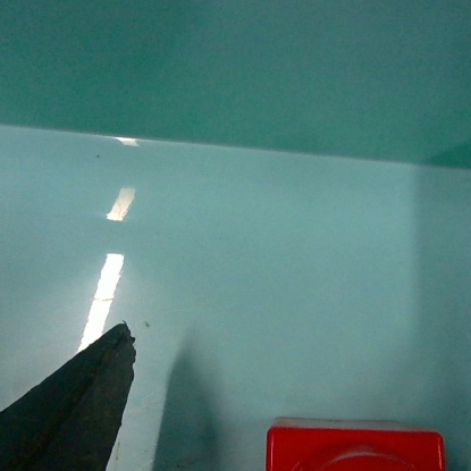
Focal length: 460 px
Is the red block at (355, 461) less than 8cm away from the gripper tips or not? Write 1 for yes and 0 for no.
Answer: 1
